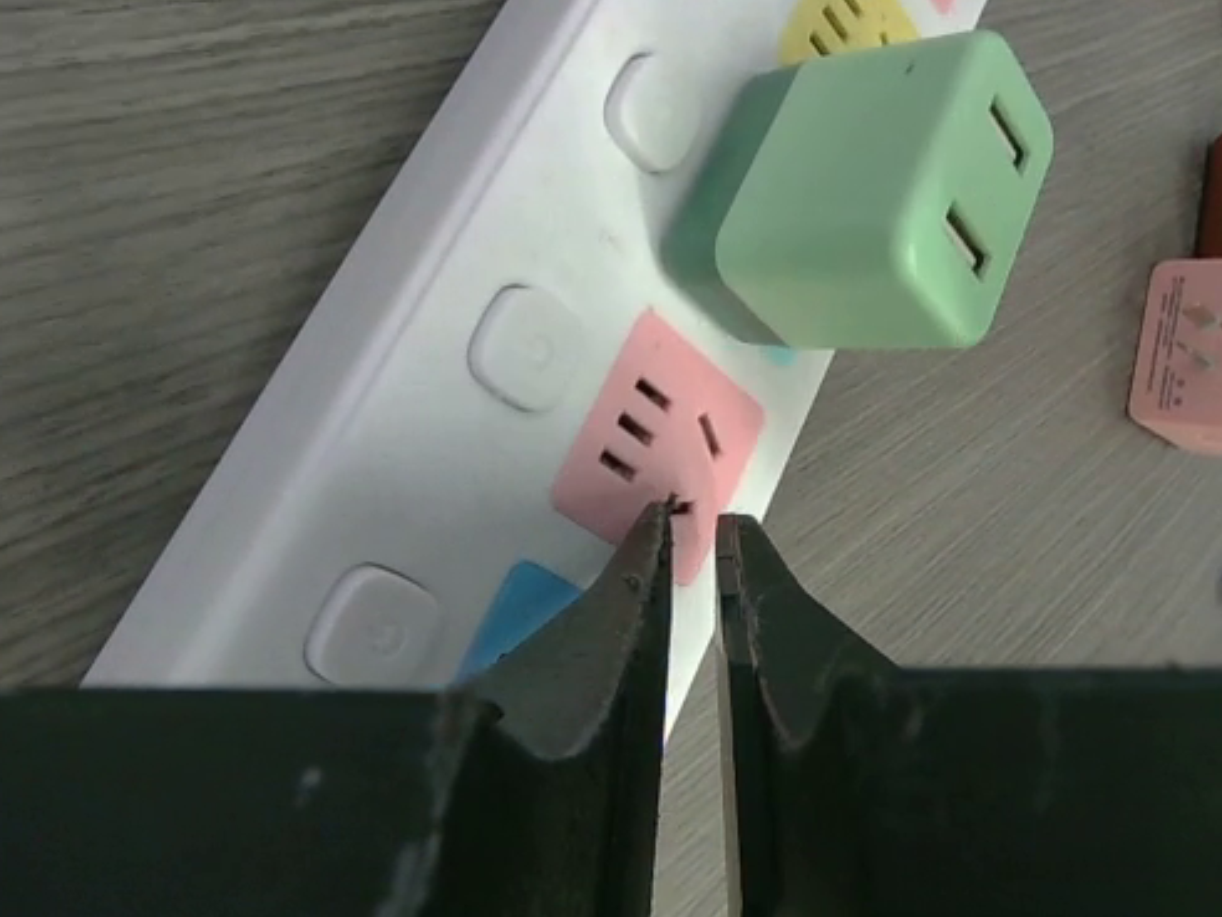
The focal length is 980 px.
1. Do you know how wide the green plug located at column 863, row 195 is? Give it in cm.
5.1 cm
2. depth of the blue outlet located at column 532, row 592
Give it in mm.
138 mm
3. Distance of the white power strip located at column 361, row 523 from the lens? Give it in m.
0.121 m
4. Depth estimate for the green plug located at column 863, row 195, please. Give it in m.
0.126 m
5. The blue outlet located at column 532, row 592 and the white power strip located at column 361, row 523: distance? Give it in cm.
2.8 cm
